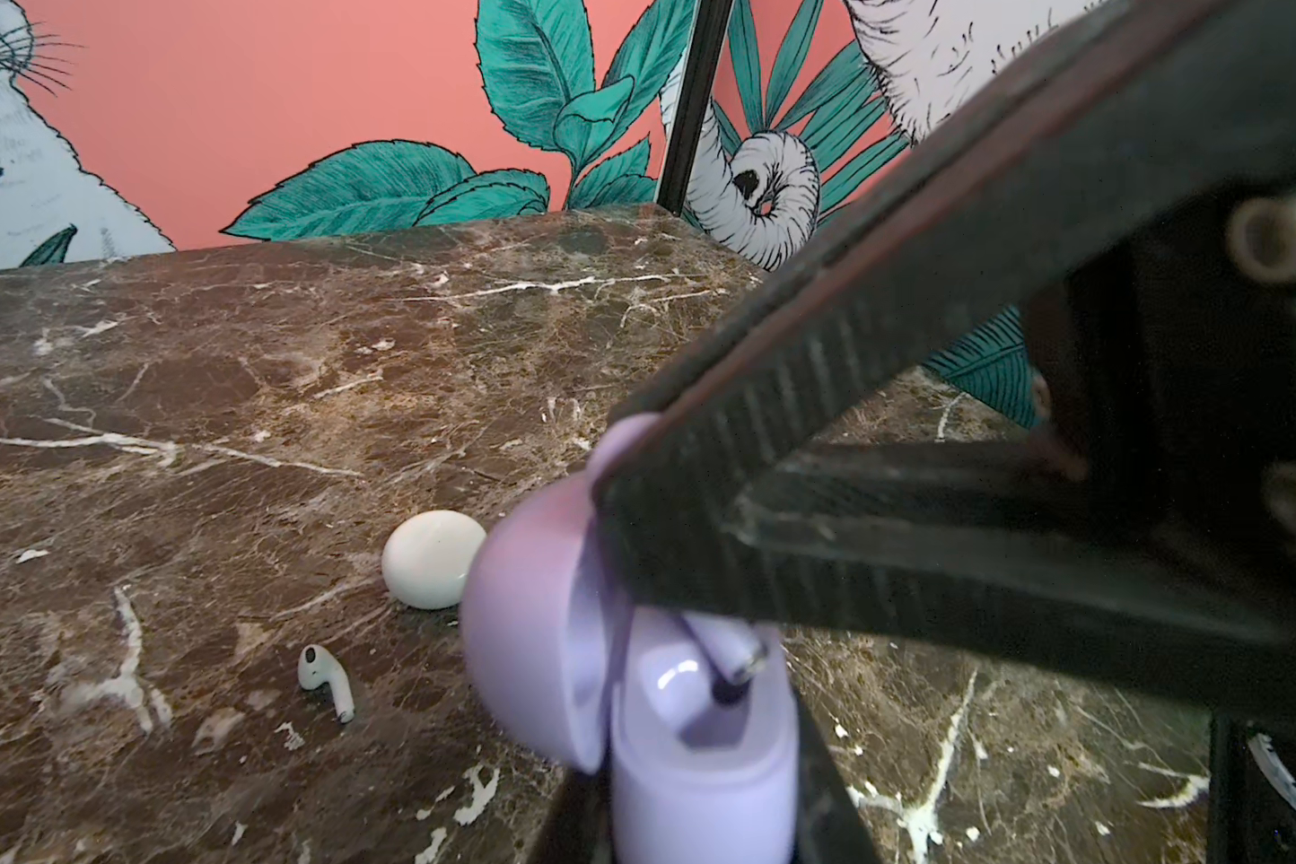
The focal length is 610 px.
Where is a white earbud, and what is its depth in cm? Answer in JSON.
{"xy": [316, 671], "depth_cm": 25.2}
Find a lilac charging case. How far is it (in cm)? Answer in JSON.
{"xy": [591, 675], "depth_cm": 6.6}
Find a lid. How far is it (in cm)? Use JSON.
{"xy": [544, 615], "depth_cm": 6.4}
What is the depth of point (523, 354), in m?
0.478
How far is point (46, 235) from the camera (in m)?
0.438
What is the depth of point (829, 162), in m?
0.757
